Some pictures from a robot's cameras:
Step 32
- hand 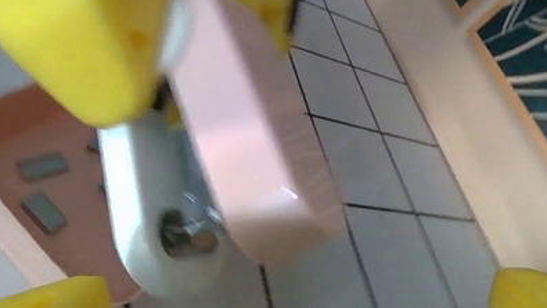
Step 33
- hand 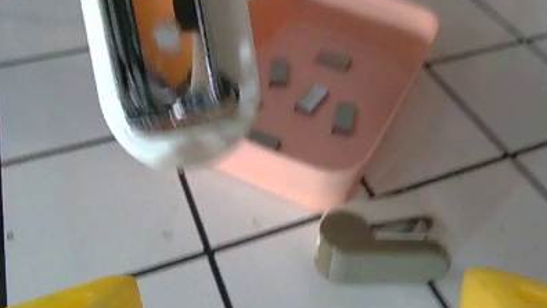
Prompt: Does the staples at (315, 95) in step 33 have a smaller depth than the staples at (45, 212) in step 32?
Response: No.

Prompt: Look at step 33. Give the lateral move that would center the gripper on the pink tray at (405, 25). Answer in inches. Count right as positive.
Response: 3

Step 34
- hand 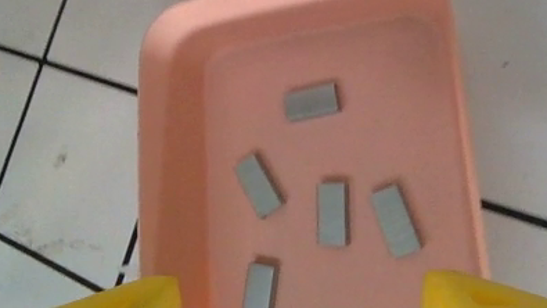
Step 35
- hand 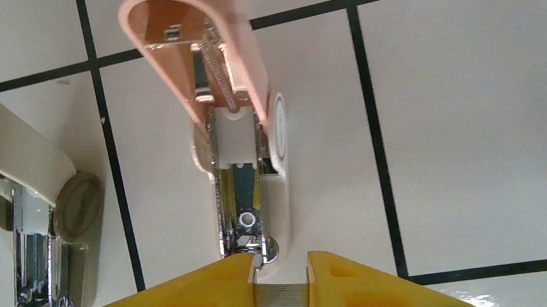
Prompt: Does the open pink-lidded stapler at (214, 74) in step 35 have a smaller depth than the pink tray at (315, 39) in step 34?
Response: Yes.

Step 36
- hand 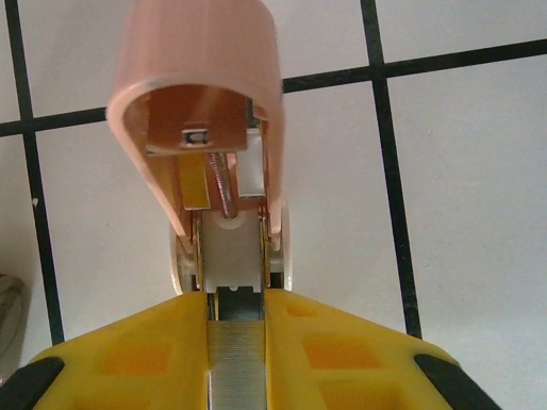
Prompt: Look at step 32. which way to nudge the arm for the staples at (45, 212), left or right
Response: left

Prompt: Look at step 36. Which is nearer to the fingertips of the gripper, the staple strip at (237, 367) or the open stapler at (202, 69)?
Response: staple strip

